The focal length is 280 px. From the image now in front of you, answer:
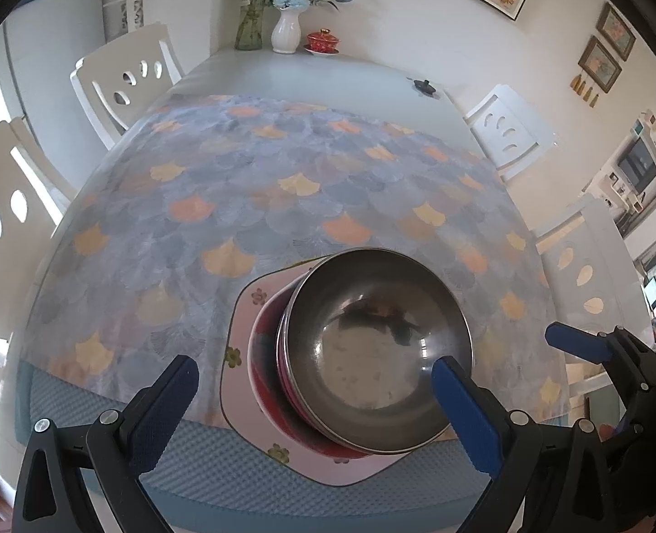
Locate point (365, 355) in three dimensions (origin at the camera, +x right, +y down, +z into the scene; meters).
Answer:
(0.023, 0.053, 0.160)

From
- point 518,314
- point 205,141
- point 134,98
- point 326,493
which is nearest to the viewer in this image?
point 326,493

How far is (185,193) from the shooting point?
1.031 ft

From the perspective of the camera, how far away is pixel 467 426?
0.239ft

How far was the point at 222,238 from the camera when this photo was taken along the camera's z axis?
0.29m

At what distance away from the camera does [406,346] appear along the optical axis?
6.57 inches

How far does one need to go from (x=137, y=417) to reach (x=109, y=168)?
1.397ft

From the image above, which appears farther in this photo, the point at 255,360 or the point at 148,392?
the point at 255,360

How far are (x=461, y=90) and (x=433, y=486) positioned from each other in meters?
1.18

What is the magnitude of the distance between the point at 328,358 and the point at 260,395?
44mm

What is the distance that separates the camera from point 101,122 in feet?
1.18

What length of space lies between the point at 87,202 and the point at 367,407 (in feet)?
1.37

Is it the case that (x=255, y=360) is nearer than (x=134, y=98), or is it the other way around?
(x=255, y=360)

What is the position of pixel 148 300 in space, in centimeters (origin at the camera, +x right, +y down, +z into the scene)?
(-17.9, 3.3, 23.8)

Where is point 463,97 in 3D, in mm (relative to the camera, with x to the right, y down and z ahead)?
(540, -669, 864)

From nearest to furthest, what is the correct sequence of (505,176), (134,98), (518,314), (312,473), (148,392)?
1. (148,392)
2. (312,473)
3. (518,314)
4. (134,98)
5. (505,176)

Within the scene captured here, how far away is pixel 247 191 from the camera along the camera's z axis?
33.6cm

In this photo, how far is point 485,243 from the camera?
387 millimetres

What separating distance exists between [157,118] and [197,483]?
1.851 feet

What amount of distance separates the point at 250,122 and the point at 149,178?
202 millimetres

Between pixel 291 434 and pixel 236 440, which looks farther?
pixel 236 440

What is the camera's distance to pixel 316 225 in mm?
328

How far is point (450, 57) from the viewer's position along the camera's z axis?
0.73m
